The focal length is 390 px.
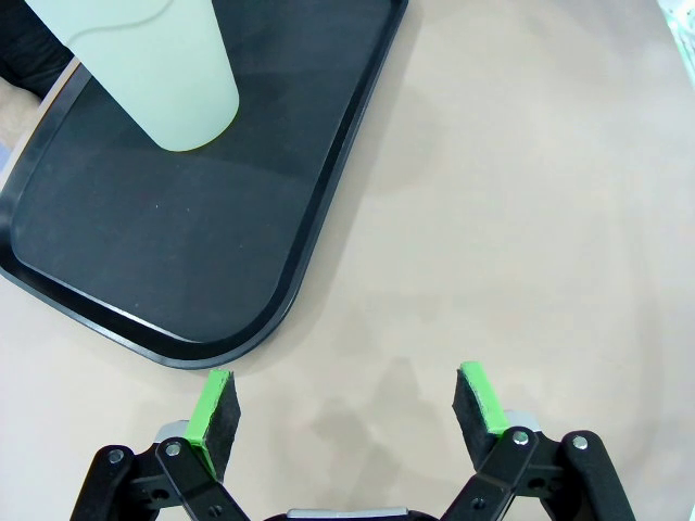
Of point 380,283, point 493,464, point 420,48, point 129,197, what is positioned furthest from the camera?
point 420,48

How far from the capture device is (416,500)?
16.7cm

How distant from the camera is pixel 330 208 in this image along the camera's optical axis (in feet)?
0.706

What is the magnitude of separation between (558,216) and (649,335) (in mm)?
94

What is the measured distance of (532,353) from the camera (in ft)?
0.609

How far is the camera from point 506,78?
0.240m

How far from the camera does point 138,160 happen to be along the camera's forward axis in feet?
0.758

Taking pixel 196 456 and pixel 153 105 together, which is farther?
pixel 153 105

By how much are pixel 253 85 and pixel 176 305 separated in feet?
0.502

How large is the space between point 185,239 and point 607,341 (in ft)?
0.809

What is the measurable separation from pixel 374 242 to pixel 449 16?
20.5 cm

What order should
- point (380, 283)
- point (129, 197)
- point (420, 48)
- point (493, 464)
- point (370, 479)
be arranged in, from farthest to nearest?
point (420, 48), point (129, 197), point (380, 283), point (370, 479), point (493, 464)

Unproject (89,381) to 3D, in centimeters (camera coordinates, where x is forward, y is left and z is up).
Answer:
(19.2, 15.3, -6.8)

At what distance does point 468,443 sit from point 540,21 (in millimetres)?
331

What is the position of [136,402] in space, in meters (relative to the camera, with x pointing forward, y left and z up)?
(0.188, 0.117, -0.075)

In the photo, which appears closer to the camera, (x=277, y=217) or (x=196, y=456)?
(x=196, y=456)

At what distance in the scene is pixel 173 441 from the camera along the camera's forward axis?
9.2 centimetres

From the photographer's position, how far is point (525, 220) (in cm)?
20.8

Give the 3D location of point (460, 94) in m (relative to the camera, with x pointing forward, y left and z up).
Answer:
(0.236, -0.076, 0.114)

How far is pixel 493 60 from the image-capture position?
245 mm

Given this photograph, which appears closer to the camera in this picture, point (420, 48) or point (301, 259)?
point (301, 259)

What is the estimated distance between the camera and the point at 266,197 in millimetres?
216

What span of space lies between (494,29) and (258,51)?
0.602 feet
